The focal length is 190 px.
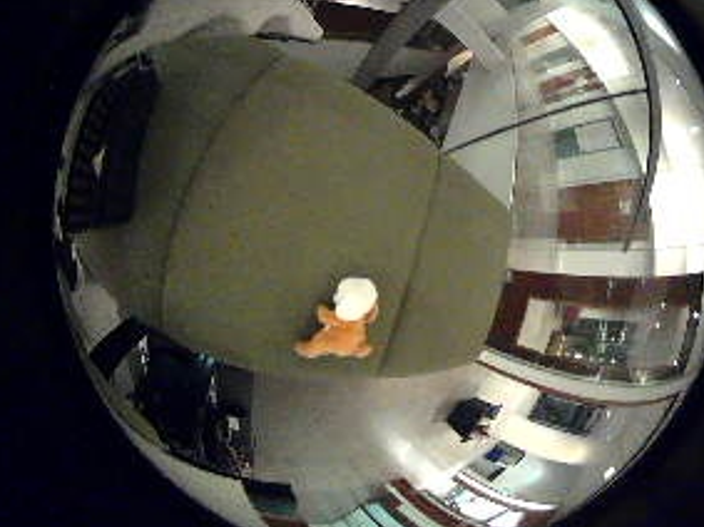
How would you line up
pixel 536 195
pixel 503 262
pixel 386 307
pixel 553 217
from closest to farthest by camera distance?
pixel 386 307, pixel 503 262, pixel 553 217, pixel 536 195

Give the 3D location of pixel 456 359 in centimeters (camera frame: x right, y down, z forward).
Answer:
(38.7, 40.2, 64.1)

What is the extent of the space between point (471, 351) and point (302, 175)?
89.0cm

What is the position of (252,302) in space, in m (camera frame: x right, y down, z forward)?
(-0.205, 0.085, 0.375)

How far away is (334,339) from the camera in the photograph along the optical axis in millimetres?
347

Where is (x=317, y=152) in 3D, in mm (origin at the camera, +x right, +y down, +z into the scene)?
(-86, -235, 366)

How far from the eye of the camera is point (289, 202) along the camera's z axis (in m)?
0.368

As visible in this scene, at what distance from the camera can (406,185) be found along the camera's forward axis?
0.452 metres

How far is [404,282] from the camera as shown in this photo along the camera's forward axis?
1.610 feet

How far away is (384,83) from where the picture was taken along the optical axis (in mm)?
3464

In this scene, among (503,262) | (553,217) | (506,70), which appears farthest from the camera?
(506,70)

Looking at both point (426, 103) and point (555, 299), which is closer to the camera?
point (555, 299)

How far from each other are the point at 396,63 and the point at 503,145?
393.5 cm

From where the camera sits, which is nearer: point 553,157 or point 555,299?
point 555,299

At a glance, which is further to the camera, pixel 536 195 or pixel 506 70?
pixel 506 70

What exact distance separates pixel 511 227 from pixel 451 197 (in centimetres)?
48.2

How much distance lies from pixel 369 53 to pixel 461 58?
288.5 centimetres

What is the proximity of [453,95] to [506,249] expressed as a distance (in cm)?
573.4

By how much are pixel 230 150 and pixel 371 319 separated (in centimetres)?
45.6

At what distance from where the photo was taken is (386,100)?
11.750 feet

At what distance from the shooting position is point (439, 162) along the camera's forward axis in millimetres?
483

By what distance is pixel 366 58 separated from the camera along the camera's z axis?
2734 mm

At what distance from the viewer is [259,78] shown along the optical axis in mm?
281
